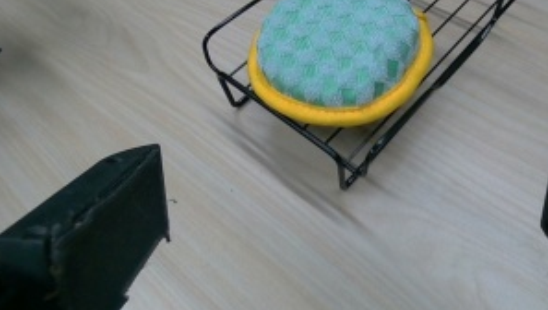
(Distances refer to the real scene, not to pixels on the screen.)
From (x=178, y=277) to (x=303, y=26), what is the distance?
0.567 ft

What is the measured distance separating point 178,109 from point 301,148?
0.346ft

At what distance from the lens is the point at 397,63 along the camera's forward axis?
0.733ft

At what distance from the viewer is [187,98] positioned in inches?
12.71

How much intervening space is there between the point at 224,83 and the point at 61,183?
13.7 cm

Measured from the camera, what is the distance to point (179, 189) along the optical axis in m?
0.28

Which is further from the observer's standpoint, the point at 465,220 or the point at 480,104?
the point at 480,104

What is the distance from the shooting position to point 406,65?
229 mm

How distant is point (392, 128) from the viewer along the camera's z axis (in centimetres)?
23.0

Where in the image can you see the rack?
[353,161]

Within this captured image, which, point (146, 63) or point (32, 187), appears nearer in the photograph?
point (32, 187)

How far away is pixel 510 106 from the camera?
10.49 inches

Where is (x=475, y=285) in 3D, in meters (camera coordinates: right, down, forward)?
(0.113, 0.073, 0.217)

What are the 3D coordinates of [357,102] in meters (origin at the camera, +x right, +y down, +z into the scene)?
(0.047, -0.029, 0.219)

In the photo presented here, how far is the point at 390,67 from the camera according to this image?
22.2cm

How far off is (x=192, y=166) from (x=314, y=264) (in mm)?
111

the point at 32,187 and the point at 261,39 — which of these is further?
the point at 32,187

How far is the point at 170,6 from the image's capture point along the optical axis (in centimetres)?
38.5
